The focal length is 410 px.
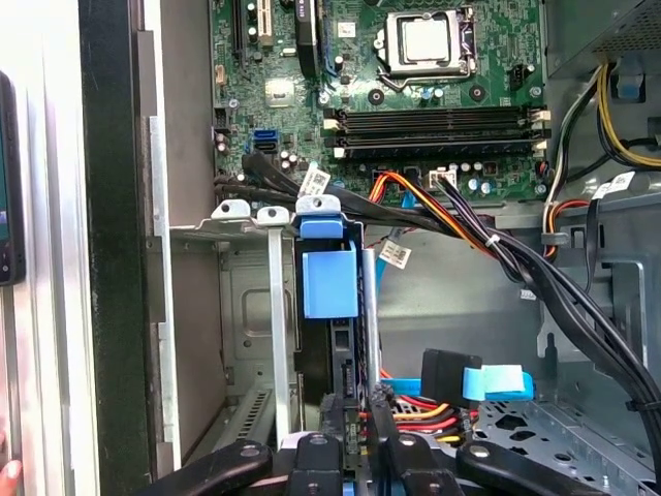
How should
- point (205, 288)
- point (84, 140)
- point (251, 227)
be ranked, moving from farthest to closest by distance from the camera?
point (205, 288) > point (251, 227) > point (84, 140)

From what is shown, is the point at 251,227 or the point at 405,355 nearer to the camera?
the point at 251,227

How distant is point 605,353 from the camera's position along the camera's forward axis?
192 millimetres

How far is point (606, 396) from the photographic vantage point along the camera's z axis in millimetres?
252

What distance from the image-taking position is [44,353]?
0.320m

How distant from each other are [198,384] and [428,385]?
16.2cm

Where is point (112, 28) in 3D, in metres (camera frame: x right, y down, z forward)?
(-0.077, -0.079, 0.142)

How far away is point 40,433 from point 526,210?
1.371ft

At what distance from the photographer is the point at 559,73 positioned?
0.304 m

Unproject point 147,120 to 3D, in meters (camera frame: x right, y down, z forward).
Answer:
(-0.067, -0.048, 0.148)

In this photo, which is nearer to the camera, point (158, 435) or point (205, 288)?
point (158, 435)

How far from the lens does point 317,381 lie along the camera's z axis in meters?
0.165

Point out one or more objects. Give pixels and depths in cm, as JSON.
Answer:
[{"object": "disk", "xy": [328, 284], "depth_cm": 16.0}]

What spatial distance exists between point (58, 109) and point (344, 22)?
0.233 m

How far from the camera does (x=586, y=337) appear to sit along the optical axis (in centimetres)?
19.5

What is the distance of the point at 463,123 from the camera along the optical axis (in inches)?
11.60

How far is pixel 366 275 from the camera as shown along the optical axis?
0.560ft

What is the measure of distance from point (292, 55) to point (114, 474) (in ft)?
0.907
